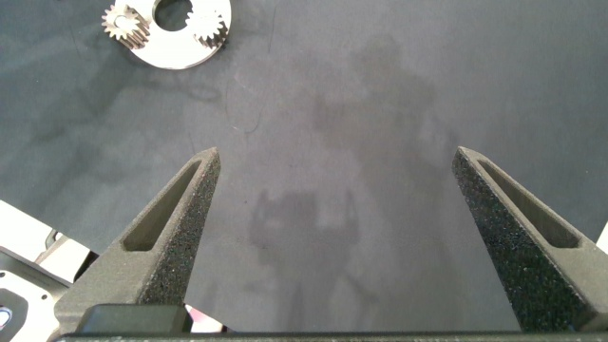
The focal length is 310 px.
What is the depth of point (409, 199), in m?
0.384
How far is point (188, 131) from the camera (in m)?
0.378
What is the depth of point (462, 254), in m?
0.384
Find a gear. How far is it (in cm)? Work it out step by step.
Position in the image: (205, 23)
Edge pixels: (194, 34), (223, 20)
Apparent size = sqrt((223 - 194)^2 + (34 - 20)^2) = 32 px
True size: about 3.8 cm
Depth = focal length * true size / apparent size = 310 * 3.8 / 32 = 36.8 cm
